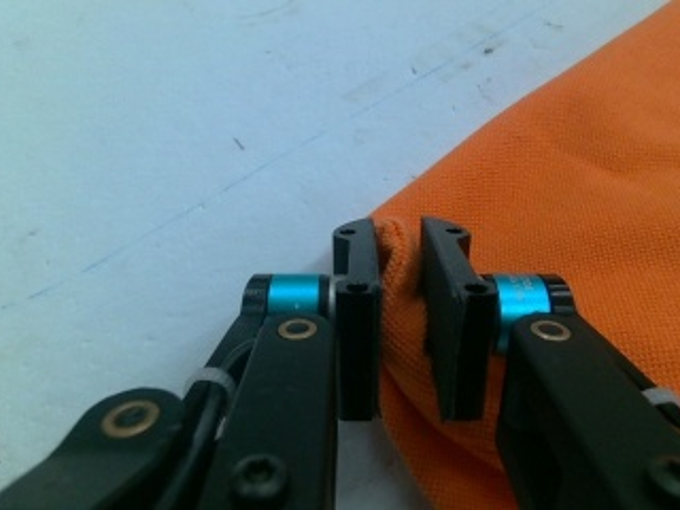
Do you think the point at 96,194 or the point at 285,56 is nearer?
the point at 96,194

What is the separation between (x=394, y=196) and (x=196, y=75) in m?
0.084

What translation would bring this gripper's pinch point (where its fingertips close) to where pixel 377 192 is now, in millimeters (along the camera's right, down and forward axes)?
(-4, -24, 17)

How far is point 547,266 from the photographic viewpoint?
10.3 cm

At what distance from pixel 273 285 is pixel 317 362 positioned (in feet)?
0.080

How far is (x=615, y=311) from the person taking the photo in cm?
9.7

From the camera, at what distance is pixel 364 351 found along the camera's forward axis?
8.1 centimetres

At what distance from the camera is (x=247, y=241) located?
0.121 m

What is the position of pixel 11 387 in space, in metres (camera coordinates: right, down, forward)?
(-0.071, 0.029, 0.101)

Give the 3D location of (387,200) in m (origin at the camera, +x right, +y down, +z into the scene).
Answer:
(0.013, -0.014, 0.121)

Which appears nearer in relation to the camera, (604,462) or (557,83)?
(604,462)

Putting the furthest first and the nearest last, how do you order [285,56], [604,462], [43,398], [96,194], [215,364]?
[285,56], [96,194], [43,398], [215,364], [604,462]

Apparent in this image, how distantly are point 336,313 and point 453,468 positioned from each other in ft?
0.117

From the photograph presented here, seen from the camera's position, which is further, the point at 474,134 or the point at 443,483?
the point at 474,134

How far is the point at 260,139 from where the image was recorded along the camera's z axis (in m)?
0.139

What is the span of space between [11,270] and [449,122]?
12.8 centimetres

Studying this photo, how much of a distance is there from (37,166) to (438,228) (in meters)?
0.115

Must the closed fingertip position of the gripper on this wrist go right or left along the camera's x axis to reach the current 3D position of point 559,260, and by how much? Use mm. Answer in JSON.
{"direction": "right", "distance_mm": 36}

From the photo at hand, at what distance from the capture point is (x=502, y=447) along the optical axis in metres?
0.074

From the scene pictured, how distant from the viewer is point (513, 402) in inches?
2.84

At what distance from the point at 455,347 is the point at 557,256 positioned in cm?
4.3

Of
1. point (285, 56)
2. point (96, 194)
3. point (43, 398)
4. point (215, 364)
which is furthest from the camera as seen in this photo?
point (285, 56)

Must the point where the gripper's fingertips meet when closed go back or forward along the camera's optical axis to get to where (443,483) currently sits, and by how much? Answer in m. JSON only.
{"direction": "back", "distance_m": 0.031}

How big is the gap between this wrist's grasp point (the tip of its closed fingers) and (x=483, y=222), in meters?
0.026

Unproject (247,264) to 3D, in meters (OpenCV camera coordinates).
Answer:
(-0.023, 0.002, 0.118)

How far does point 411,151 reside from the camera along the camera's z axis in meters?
0.138

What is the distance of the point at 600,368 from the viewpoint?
63 mm
